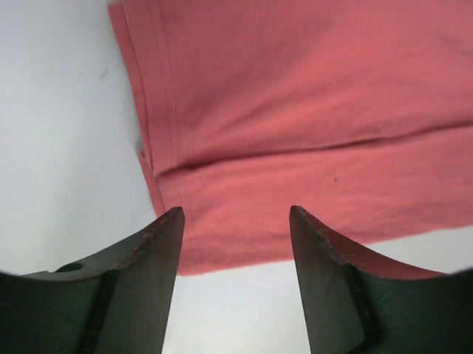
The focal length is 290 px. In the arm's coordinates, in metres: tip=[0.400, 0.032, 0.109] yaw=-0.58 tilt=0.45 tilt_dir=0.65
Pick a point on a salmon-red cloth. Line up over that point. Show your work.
Salmon-red cloth: at (329, 107)
Where the gripper would land: (218, 149)
Error right in the picture ≈ 0.091 m
Error up in the picture ≈ 0.031 m
Picture right, in the arm's axes = (cos(yaw), sin(yaw)) = (cos(-0.58), sin(-0.58)) = (0.836, -0.548)
Picture up, in the arm's axes = (-sin(yaw), cos(yaw)) = (0.548, 0.836)
Move = error right × picture right + error up × picture up = 0.091 × (0.836, -0.548) + 0.031 × (0.548, 0.836) = (0.093, -0.024) m
Goal = tip + move = (0.400, 0.032) + (0.093, -0.024) = (0.493, 0.008) m
Distance to move = √(0.093² + (-0.024)²) = 0.096 m
Lined up already (within 0.02 m)? 0.096 ≥ 0.02, so no
